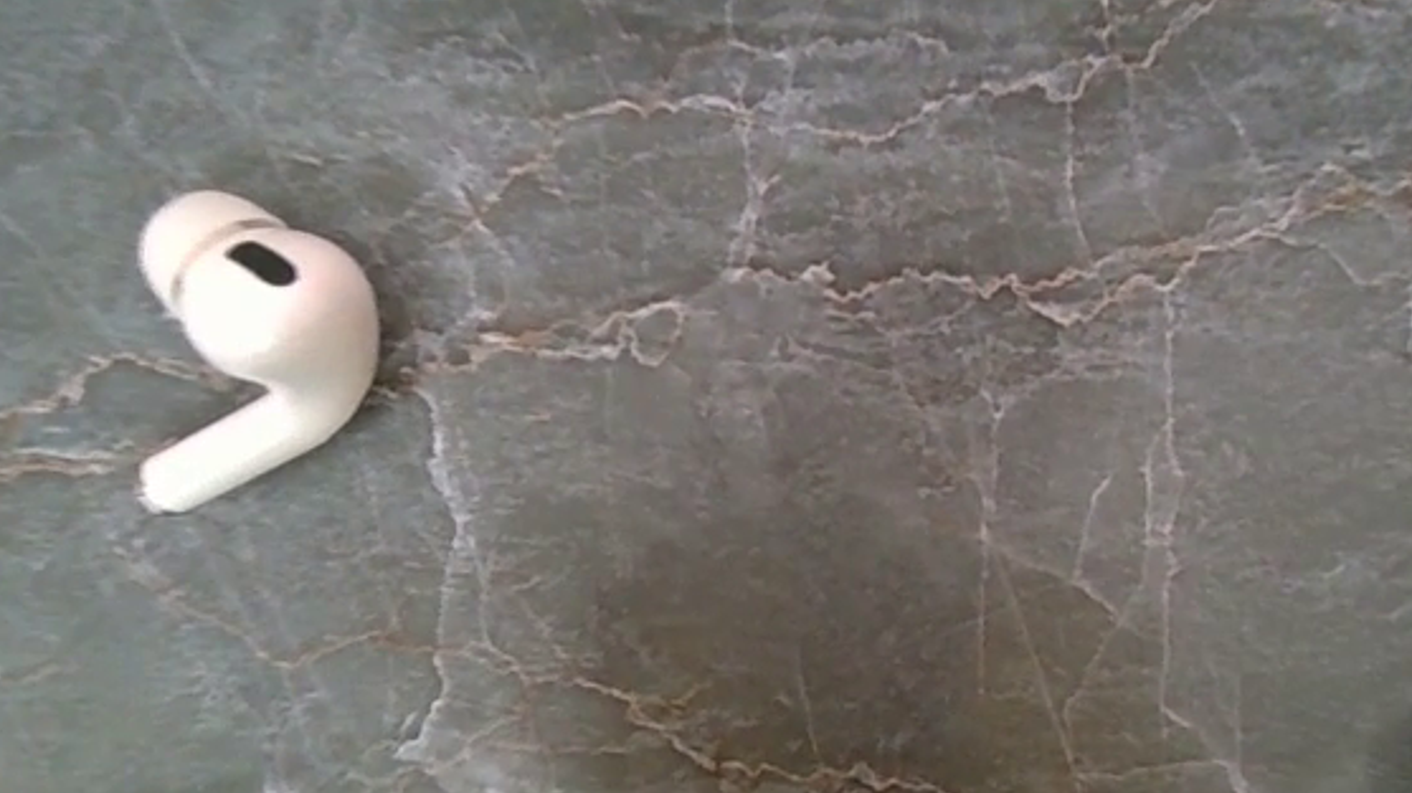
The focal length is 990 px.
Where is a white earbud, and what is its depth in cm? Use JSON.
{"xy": [272, 300], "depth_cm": 8.4}
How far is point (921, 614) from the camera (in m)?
0.097
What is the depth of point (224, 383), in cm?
10.0
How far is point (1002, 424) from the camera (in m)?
0.093
